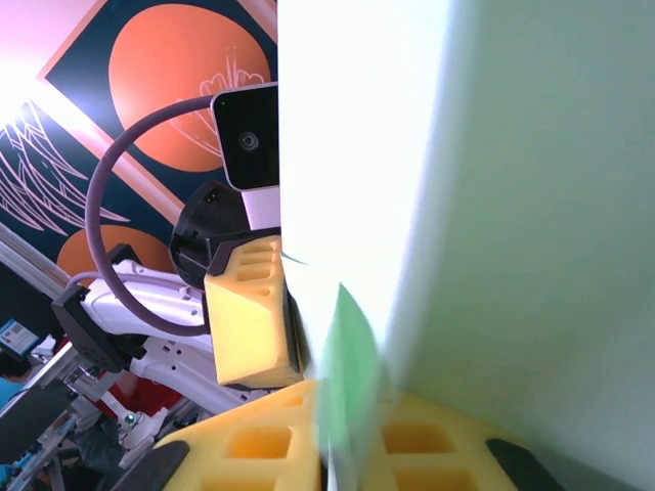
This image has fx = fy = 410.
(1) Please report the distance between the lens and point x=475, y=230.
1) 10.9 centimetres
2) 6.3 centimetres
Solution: 2)
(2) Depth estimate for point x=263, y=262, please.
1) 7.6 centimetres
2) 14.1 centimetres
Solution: 2)
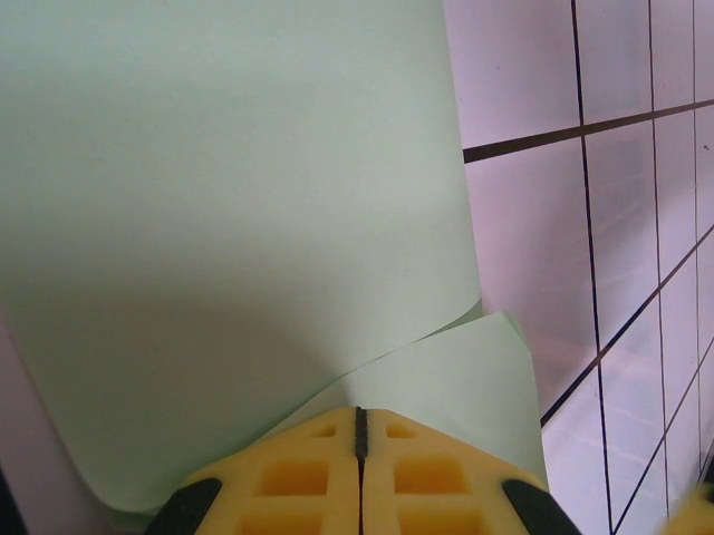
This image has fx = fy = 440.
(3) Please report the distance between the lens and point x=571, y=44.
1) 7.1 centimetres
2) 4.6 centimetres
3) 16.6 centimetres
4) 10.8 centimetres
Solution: 3)
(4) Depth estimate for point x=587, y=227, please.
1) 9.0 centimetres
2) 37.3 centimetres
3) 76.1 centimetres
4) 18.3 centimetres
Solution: 4)
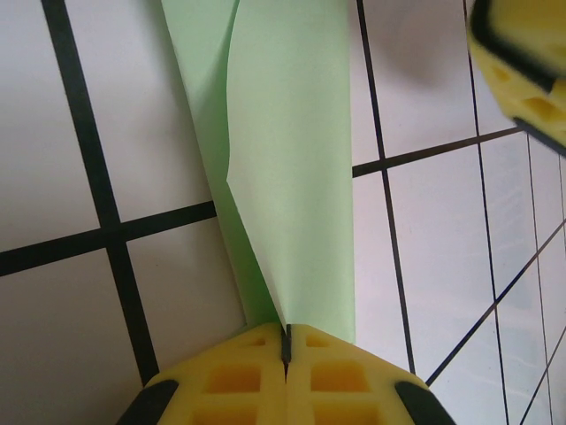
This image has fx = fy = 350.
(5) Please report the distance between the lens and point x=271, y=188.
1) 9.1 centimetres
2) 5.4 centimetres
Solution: 1)
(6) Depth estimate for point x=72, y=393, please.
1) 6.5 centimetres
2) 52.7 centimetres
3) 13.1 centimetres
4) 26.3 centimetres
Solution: 1)
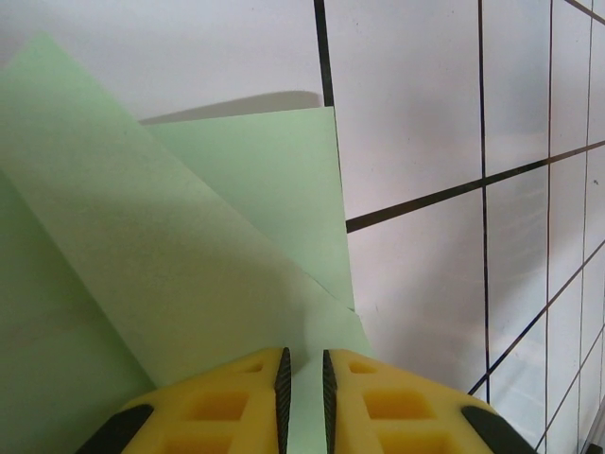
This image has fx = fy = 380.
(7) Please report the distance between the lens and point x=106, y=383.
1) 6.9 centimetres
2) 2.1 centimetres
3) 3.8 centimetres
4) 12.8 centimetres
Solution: 1)
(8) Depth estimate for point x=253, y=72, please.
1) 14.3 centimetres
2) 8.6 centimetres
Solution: 2)
